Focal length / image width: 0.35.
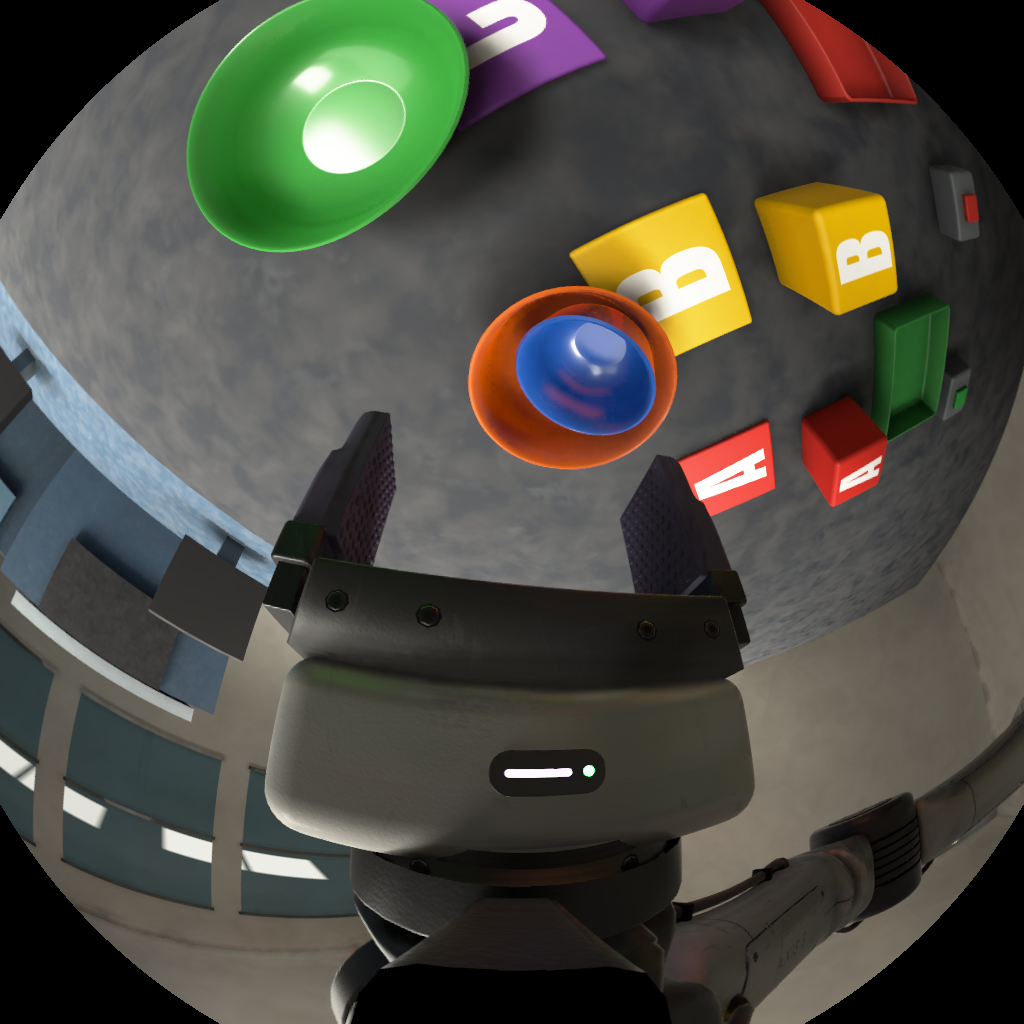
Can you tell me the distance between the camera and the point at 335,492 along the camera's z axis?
0.274 ft

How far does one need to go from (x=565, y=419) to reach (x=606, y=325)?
2.97 inches

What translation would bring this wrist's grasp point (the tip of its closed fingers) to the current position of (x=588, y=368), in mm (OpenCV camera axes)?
(47, -79, 88)

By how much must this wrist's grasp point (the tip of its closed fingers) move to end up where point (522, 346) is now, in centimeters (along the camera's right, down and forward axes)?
(0.3, -7.4, 4.7)

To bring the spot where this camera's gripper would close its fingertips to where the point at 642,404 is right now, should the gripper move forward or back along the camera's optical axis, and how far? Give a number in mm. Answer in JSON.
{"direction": "forward", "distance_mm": 53}

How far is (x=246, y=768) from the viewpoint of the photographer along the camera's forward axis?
1.733 m

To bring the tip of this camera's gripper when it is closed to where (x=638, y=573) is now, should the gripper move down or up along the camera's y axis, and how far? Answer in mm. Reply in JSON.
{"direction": "down", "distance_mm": 38}

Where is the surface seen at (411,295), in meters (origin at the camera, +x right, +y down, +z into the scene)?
(-0.065, -0.141, 0.195)

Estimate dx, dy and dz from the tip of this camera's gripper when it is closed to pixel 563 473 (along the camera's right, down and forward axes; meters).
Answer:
(0.043, -0.019, 0.183)

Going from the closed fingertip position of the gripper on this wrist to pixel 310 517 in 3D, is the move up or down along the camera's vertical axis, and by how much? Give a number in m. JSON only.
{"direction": "down", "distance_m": 0.017}

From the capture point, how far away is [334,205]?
13.0 cm

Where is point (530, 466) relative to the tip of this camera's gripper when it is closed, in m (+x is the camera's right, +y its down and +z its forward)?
(0.013, -0.024, 0.178)

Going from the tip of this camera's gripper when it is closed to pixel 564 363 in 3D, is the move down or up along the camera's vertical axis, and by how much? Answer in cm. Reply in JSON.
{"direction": "up", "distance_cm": 8.2}

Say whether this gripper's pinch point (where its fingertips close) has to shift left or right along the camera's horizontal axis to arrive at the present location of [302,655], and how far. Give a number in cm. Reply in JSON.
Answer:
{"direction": "left", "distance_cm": 4.3}

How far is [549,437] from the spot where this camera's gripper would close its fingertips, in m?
0.119

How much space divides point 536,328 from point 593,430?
0.073 metres

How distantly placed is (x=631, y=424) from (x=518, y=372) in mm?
71

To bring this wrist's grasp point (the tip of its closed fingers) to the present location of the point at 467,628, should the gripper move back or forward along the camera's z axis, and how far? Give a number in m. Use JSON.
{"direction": "back", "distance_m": 0.069}

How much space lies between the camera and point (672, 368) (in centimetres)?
17.4

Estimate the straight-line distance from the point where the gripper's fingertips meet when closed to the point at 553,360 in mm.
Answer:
119
